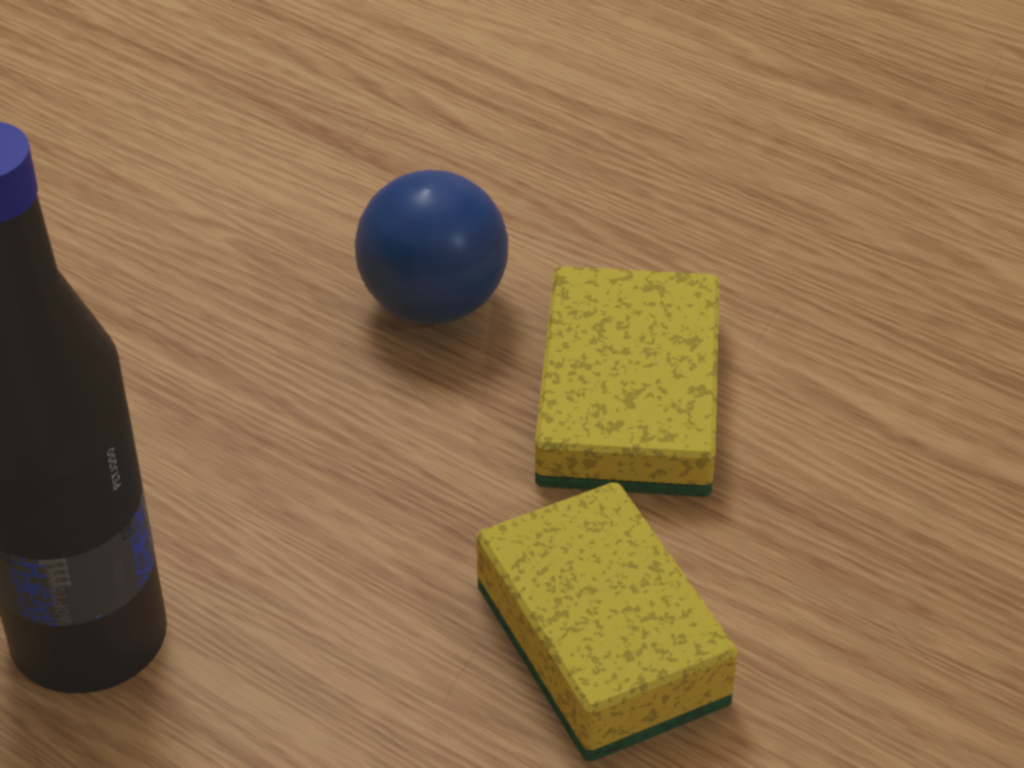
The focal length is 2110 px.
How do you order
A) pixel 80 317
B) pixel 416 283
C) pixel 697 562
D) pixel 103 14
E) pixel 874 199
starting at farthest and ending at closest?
pixel 103 14 → pixel 874 199 → pixel 416 283 → pixel 697 562 → pixel 80 317

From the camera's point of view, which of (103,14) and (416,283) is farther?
(103,14)

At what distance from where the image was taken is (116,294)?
37.16 inches

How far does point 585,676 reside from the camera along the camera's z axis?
29.51 inches

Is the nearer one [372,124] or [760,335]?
[760,335]

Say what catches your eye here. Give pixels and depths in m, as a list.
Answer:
- sponge (605, 621): 0.767 m

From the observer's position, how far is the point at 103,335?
707mm

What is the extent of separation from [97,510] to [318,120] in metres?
0.357

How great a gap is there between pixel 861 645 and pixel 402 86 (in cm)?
40.1

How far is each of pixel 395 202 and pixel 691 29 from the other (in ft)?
0.873

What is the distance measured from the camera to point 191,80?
3.474 ft

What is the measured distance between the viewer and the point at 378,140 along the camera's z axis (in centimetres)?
102.3

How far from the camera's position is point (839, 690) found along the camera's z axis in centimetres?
78.5

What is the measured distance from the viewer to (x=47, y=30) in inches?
42.92

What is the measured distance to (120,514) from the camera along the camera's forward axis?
0.737 meters

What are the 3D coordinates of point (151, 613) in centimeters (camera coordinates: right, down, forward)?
(-13.4, 8.5, 78.4)

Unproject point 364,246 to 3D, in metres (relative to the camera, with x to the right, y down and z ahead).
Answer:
(-0.063, -0.058, 0.897)

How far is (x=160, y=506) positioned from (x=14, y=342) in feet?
0.618
